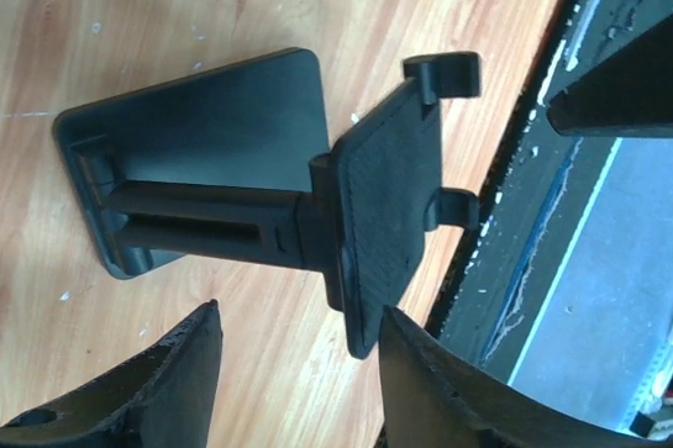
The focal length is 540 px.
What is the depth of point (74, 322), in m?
0.222
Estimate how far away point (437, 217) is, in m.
0.208
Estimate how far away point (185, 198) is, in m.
0.172
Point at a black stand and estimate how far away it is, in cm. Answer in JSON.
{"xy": [184, 152], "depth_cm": 21.5}
